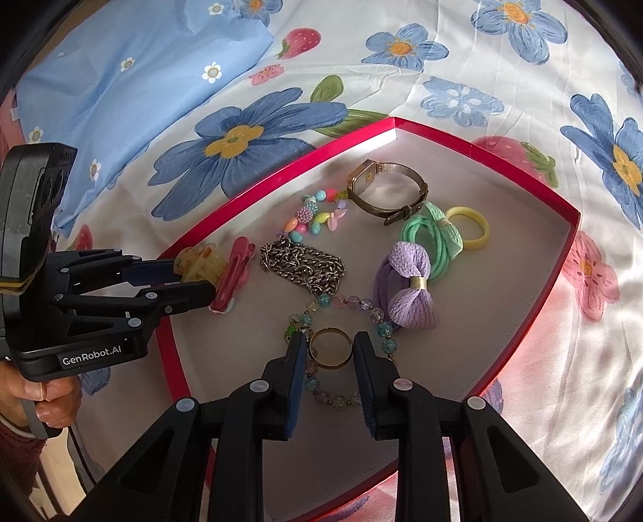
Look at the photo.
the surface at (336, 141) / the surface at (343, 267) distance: 5 in.
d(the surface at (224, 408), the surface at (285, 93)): 17 in.
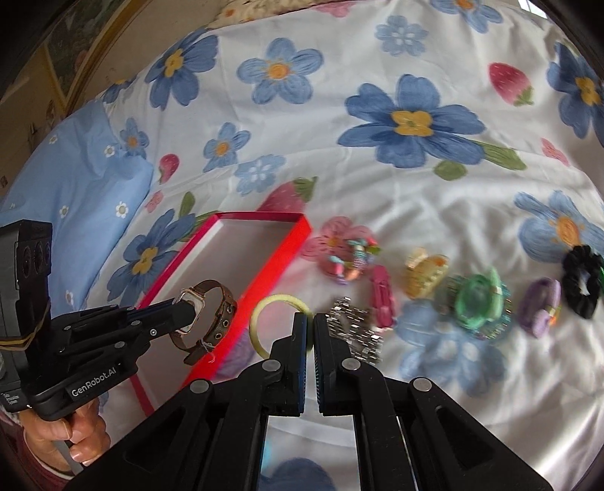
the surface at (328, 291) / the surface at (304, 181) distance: 8 in.
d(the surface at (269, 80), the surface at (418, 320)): 20 in.
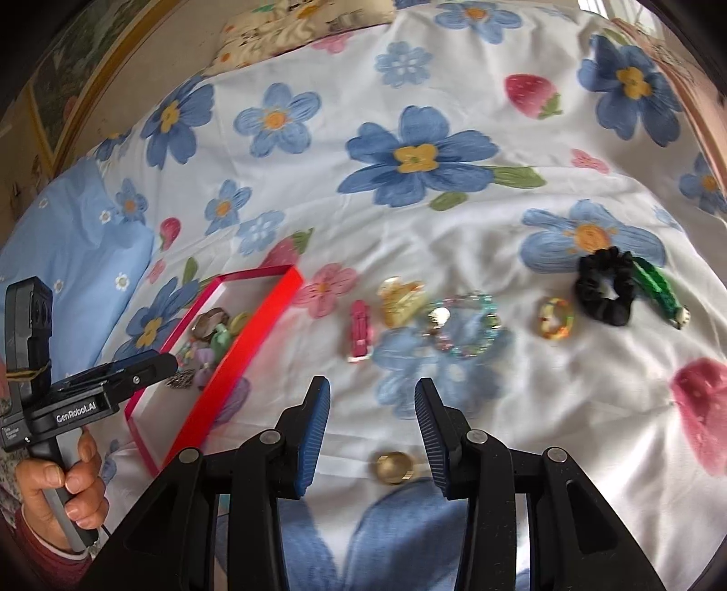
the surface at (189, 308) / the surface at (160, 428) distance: 9 in.
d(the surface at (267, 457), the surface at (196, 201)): 28 in.
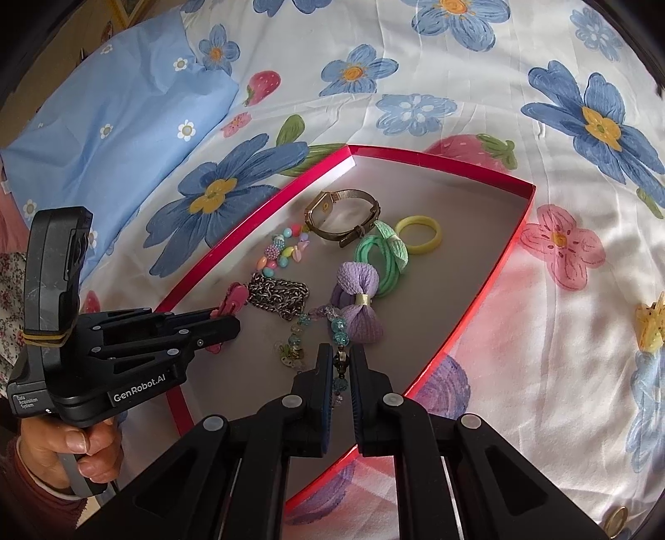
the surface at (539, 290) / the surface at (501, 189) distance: 4 in.
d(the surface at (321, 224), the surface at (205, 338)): 5 in.
